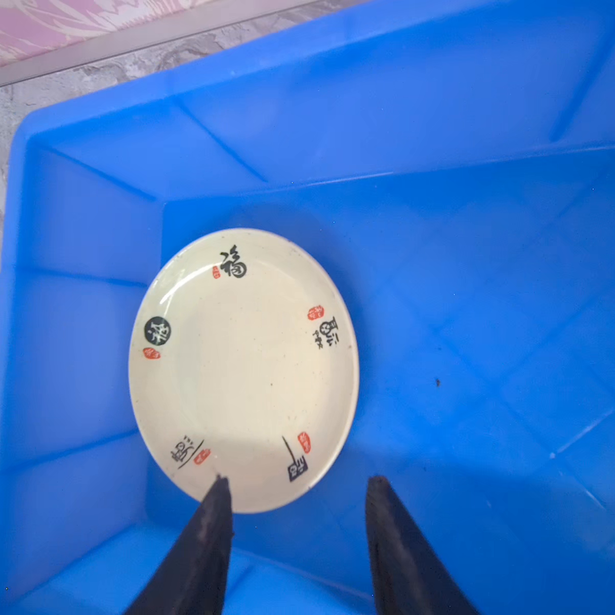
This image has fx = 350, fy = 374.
**How much left-right adjustment before the fingers are lined up with the blue bin at (521, 167) in mm? A rough figure will do.**
110 to the right

**In gripper-forward terms, how far away is the cream plate at (245, 362) from the tips in mm? A rough figure will do.**
114

**The blue bin at (521, 167): how far in front of the fingers, along the direction the hand points in mm? A rough figure will do.**
117

**Does pointing the jaws straight at the blue bin at (521, 167) require an upward or a downward shift in the gripper camera image?**
up

